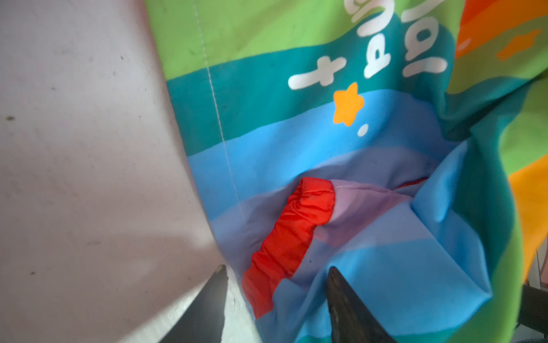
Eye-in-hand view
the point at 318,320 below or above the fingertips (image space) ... below
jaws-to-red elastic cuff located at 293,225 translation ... 1.1 cm right, 1.3 cm up, 2.0 cm forward
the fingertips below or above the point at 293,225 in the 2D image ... below
